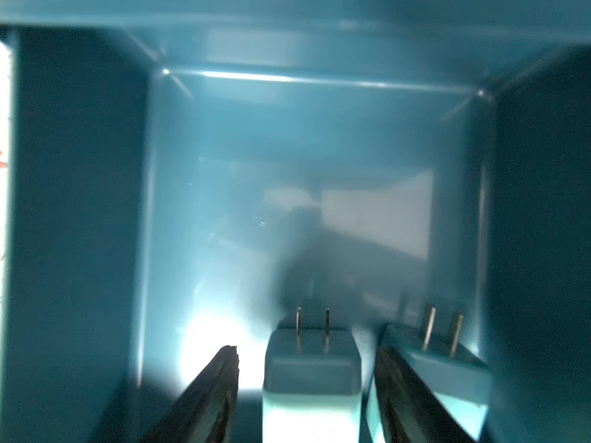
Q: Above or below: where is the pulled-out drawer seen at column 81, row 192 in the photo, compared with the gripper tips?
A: above
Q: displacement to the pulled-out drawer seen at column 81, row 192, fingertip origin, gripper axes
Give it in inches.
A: 3 inches to the left / 2 inches up / 1 inch forward
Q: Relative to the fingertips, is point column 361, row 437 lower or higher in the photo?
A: lower
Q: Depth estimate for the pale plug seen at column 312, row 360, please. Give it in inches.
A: 4 inches
